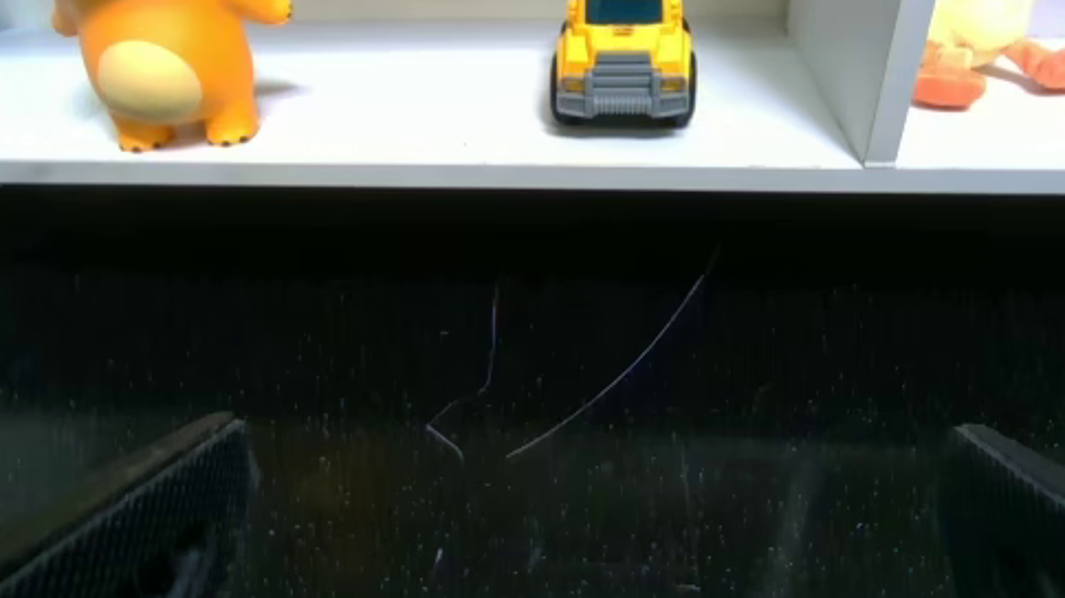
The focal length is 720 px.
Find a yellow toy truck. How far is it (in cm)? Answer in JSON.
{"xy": [623, 40], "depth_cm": 29.7}
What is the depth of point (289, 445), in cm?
29.7
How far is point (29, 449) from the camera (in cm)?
30.0
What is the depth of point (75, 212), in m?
0.467
